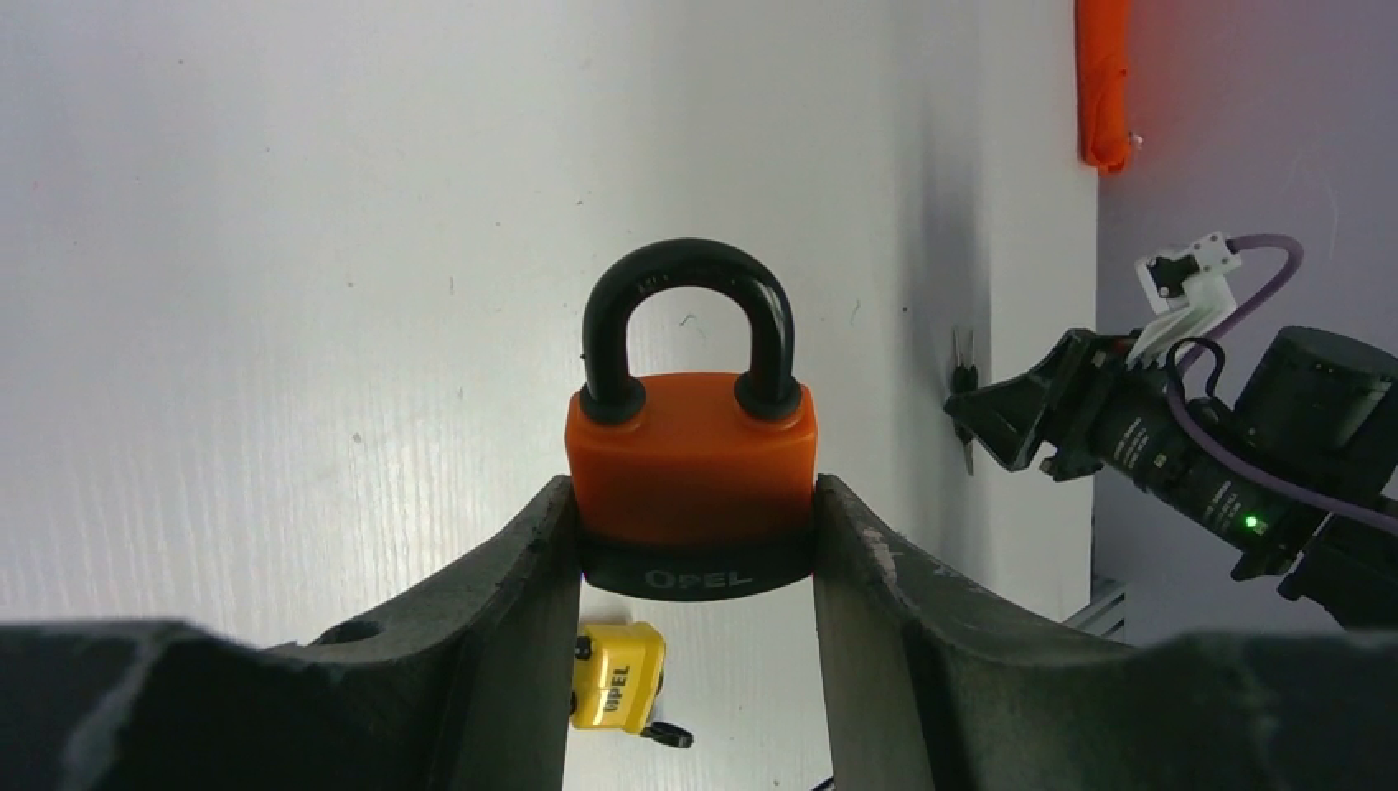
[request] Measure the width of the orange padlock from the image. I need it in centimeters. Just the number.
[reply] 4.3
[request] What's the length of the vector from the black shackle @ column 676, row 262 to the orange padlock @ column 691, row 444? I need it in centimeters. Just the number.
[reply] 3.2
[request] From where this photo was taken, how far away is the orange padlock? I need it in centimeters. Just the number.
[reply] 12.1
